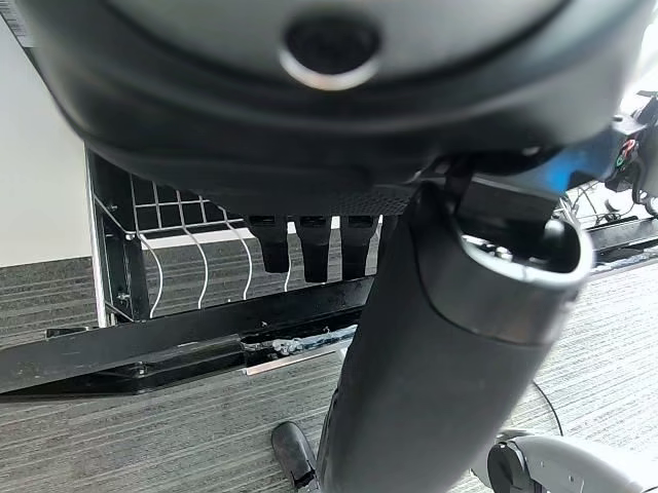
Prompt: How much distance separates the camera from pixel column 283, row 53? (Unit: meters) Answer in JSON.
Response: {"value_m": 0.043}

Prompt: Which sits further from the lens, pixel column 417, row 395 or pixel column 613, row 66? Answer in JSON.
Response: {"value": "pixel column 417, row 395"}

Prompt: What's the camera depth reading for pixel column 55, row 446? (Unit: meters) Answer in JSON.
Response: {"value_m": 0.576}

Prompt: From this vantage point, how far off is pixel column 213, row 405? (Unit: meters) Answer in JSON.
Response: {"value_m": 0.649}

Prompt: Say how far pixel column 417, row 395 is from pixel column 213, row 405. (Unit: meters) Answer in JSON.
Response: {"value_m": 0.702}

